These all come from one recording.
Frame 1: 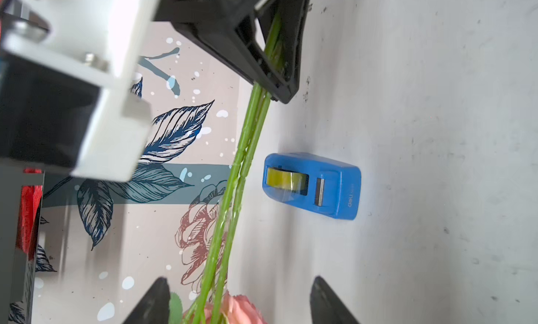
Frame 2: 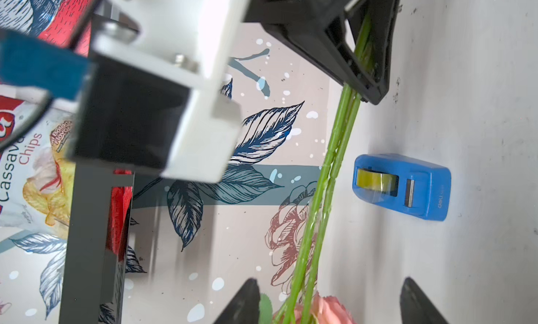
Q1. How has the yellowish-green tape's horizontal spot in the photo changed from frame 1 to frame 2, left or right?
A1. right

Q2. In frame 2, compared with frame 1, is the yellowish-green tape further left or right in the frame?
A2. right

